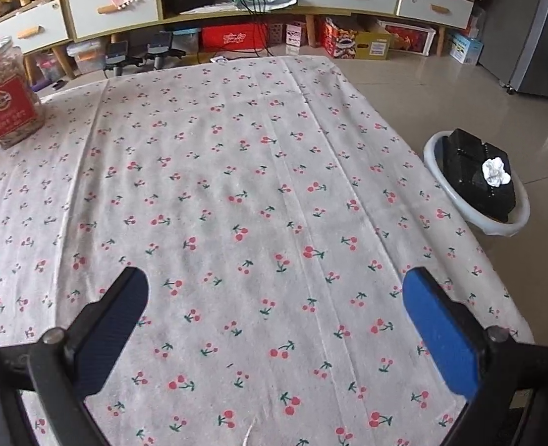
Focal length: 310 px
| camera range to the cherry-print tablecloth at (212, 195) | 12in. |
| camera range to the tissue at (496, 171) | 12in. |
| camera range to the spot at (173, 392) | 7in. |
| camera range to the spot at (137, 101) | 15in. |
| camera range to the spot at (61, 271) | 9in. |
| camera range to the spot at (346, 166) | 13in. |
